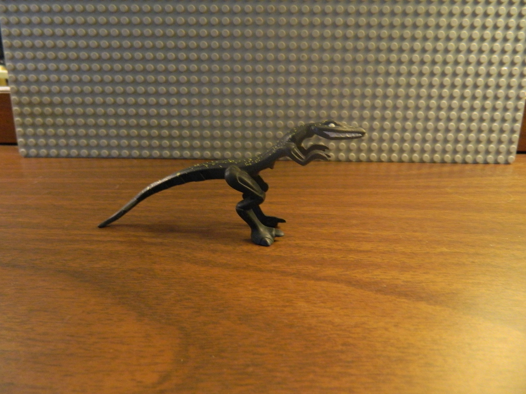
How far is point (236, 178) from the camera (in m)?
0.143
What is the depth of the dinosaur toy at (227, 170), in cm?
15.4
